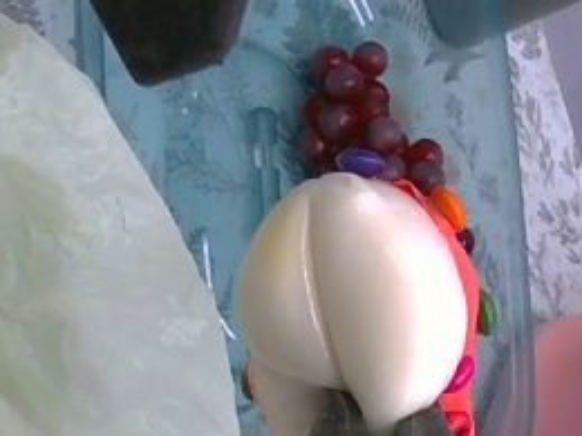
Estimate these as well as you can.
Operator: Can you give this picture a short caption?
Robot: Pale bulb held above a clear tray
Operator: Work out how far the spot at <32, 43> is from the point at <350, 298>. In inches, please. Just the number.
Robot: 5.3
Operator: camera to the point at <350, 298> distance pls
In inches, please. Just the number.
Robot: 5.0
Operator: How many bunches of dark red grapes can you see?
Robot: Just one
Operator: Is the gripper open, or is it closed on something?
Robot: It looks closed around the bottom end of the pale, bulb-shaped object.
